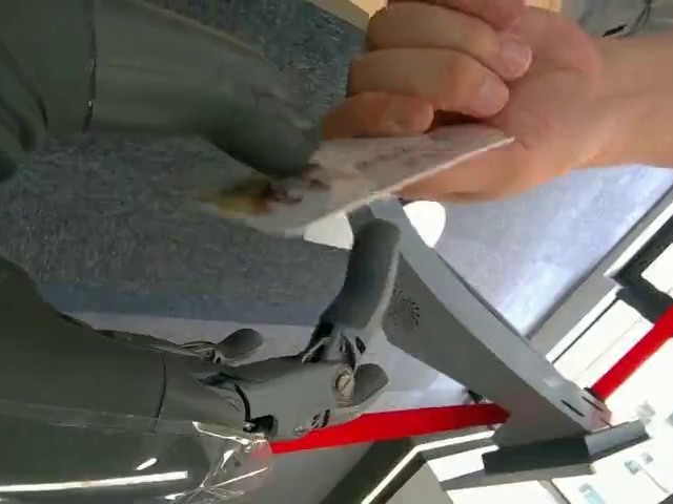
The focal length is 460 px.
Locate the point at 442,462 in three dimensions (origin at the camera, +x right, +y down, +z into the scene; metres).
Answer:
(0.705, 1.419, 3.078)

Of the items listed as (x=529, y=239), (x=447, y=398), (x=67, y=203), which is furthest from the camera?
(x=447, y=398)

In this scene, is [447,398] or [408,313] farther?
[447,398]

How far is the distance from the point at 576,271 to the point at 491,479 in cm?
233.4

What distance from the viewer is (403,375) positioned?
8.476 ft

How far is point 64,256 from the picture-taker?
3.954ft

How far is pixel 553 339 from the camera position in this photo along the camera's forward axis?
10.110 feet

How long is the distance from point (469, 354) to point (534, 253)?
1.553m

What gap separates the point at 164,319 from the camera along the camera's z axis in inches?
59.95

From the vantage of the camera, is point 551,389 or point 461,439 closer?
point 551,389

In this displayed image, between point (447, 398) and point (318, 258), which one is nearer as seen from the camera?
point (318, 258)

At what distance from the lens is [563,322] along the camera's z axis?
3.054 metres

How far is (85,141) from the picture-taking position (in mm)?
1058

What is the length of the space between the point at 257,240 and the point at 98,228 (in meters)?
0.489

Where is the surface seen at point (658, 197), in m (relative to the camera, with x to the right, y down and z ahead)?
(1.843, -0.311, 2.698)

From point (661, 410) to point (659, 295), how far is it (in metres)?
0.667

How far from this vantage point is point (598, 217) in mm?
2513

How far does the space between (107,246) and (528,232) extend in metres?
1.872

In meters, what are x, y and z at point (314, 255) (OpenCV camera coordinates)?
(-0.082, 0.014, 1.677)

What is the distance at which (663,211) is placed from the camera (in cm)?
276.0

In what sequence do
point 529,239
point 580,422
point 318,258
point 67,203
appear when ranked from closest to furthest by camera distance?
point 580,422 < point 67,203 < point 318,258 < point 529,239

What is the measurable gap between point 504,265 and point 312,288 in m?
1.106

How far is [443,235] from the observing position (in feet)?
6.392
